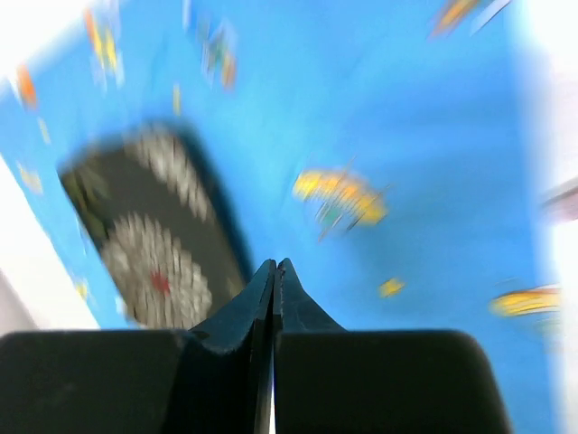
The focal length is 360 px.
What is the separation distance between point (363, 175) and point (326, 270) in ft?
0.250

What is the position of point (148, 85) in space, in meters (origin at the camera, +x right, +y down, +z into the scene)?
(-0.105, -0.099, 0.261)

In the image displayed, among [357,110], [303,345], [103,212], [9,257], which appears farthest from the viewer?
[9,257]

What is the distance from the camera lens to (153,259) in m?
0.352

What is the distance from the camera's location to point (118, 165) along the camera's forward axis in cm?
30.2

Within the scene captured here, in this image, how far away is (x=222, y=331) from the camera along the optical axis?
0.076 metres

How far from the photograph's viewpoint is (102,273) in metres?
0.442

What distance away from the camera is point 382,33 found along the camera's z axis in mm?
170

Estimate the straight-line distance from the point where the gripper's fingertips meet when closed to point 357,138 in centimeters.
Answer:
9.1

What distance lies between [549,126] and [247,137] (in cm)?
16.4

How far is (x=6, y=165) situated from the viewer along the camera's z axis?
0.450 metres

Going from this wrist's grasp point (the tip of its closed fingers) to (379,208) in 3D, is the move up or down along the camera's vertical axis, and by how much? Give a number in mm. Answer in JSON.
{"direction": "up", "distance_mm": 26}

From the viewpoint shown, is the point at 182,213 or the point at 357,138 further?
the point at 182,213

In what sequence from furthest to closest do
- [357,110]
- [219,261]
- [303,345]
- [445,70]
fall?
1. [219,261]
2. [357,110]
3. [445,70]
4. [303,345]

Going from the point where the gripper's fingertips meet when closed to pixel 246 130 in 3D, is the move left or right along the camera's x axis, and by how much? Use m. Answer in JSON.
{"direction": "left", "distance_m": 0.024}

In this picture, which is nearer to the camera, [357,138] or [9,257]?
[357,138]

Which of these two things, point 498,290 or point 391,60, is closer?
point 391,60

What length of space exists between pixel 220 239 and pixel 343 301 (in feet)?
0.343

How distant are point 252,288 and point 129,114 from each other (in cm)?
23.8

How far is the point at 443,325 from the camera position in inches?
8.69

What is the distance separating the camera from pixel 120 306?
45.9 centimetres

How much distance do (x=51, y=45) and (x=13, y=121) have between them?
141 mm

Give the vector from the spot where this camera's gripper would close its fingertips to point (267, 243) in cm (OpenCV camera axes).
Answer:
(-1.2, -0.1, 11.7)

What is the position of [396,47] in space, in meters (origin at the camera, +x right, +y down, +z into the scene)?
(0.050, -0.082, 0.169)

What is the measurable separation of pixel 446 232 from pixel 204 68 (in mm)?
180

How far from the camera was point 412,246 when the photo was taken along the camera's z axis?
209 millimetres

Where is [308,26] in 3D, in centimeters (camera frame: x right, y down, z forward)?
(0.9, -10.1, 18.6)
